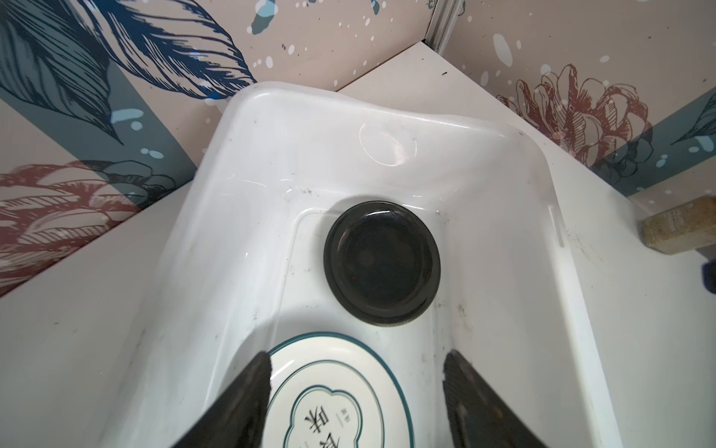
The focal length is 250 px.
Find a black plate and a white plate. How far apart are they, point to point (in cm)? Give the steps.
Black plate: pixel (381, 263), depth ≈ 32.9 cm
White plate: pixel (333, 396), depth ≈ 25.9 cm
Gap across the image ≈ 12.9 cm
Depth gap = 32.9 - 25.9 = 7.0 cm
Distance = sqrt(gap across the image^2 + depth gap^2) = sqrt(12.9^2 + 7.0^2) = 14.7 cm
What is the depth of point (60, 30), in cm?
20.2
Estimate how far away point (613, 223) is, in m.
0.418
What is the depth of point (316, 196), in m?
0.371
